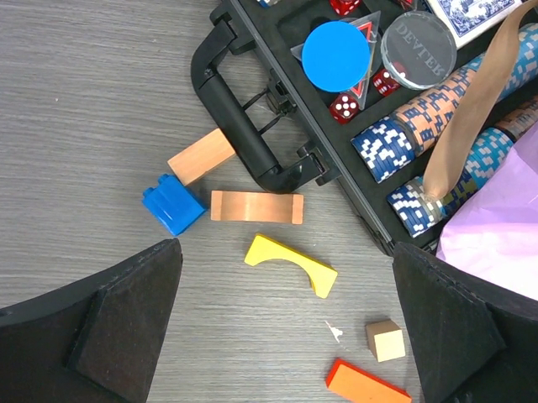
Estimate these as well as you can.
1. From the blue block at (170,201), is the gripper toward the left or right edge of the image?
right
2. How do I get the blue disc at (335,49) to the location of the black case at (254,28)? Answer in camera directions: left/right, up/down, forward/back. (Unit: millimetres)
left 60, up 16, forward 1
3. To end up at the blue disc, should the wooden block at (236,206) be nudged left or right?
right
